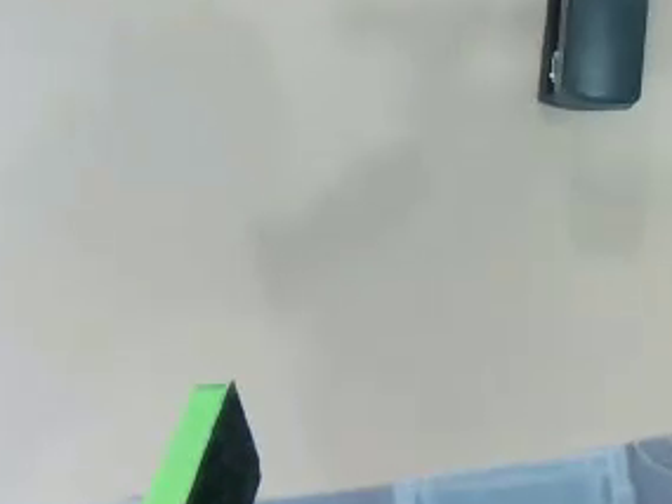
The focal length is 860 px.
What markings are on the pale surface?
Faint, blurry grey patches

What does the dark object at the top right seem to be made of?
It seems to be made of smooth plastic.

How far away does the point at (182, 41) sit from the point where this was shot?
0.347 m.

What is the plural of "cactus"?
Cacti or cactuses

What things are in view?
A dark stapler-like object, a green and black gripper finger, a pale surface, and part of a bluish translucent item

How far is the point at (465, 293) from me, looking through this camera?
0.361 m.

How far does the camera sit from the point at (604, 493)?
1.388 m.

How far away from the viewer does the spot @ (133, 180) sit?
0.370 m.

